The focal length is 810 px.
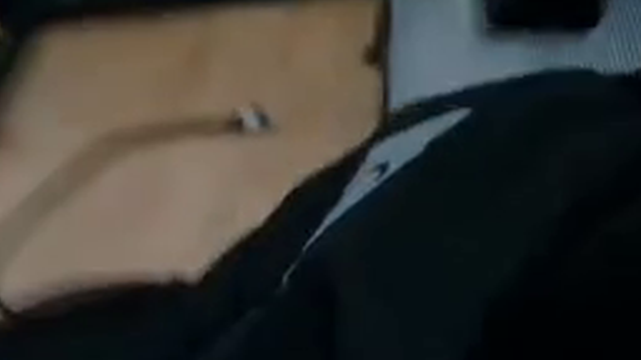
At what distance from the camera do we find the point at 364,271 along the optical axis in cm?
9.8

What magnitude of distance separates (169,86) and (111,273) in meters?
0.170

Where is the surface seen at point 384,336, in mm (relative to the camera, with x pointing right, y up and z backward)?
(6, -16, -83)

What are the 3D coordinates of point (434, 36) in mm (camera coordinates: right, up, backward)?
(71, 91, -519)

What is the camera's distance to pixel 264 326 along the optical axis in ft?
0.280

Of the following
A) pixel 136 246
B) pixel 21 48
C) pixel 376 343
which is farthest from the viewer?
pixel 21 48

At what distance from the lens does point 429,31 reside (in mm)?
524

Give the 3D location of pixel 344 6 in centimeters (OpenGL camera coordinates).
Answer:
(1.6, 12.9, -60.3)

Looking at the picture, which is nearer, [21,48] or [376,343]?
[376,343]

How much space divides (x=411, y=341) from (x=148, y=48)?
56.4 centimetres

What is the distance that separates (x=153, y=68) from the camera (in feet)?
1.958

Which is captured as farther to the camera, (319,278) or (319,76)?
(319,76)

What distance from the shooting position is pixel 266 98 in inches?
21.46

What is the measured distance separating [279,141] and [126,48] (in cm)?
18.1

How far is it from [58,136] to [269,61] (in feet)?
0.519

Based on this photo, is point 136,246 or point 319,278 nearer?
point 319,278

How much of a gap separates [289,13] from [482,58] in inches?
6.91

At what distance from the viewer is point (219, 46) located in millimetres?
599

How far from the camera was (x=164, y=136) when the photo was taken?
1.763 feet

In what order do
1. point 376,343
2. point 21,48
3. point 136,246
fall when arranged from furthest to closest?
point 21,48 > point 136,246 > point 376,343

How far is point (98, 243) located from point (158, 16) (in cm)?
23.9

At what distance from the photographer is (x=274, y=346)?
3.13 inches

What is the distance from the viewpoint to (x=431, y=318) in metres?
0.088
